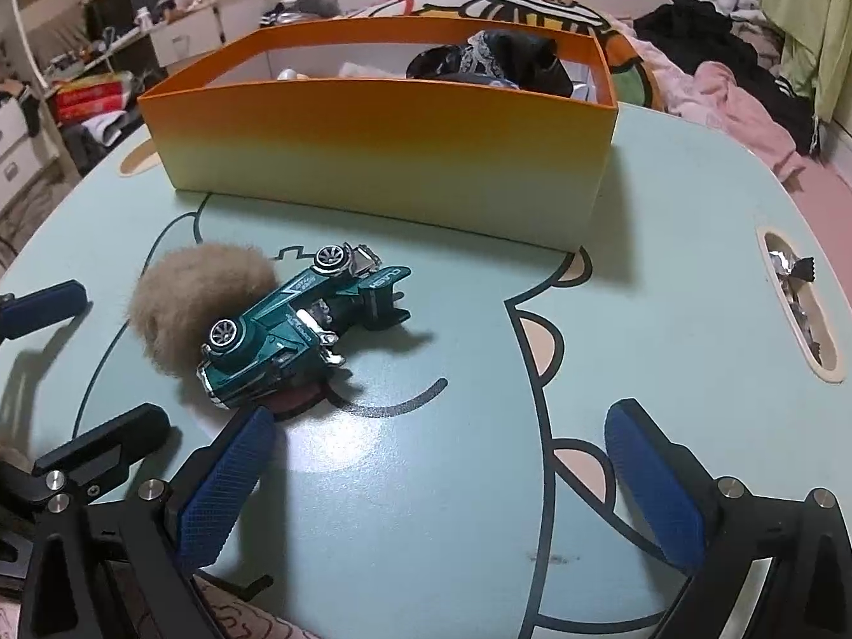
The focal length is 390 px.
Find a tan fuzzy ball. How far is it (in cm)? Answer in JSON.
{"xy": [198, 285], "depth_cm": 10.7}
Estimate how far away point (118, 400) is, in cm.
11.7
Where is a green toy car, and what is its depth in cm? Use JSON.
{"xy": [279, 343], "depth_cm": 11.1}
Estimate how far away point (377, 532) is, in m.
0.094
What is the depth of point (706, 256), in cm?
16.2
